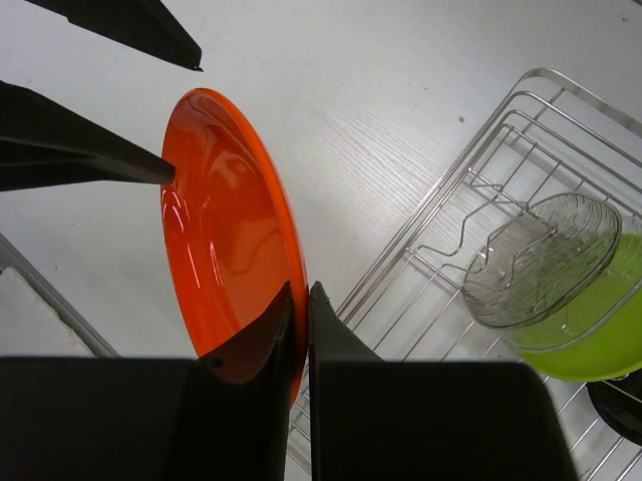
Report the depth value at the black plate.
33.5 cm
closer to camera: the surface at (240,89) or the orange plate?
The orange plate
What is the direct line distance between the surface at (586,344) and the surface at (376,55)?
37.0 cm
